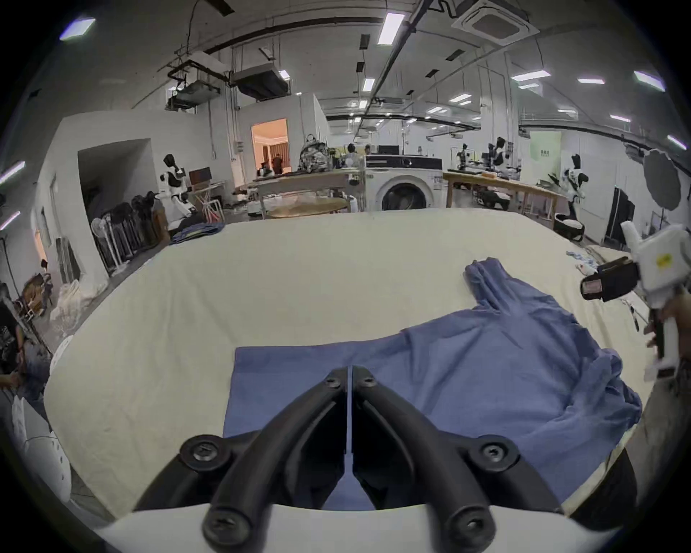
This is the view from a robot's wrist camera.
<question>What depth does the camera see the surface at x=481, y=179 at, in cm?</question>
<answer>128.9</answer>
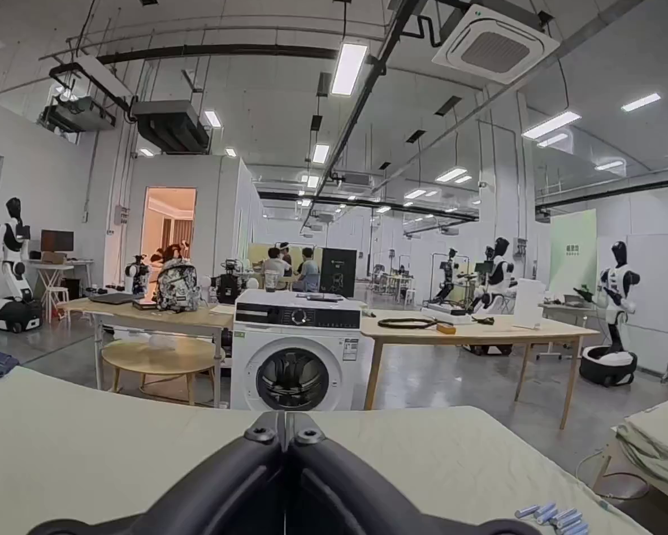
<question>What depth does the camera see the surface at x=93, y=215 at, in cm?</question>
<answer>486.5</answer>
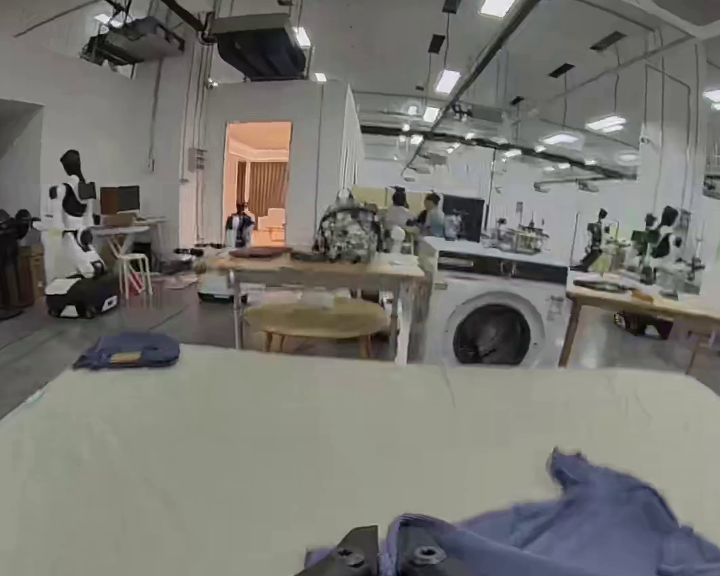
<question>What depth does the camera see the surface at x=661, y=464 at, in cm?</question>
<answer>57.3</answer>
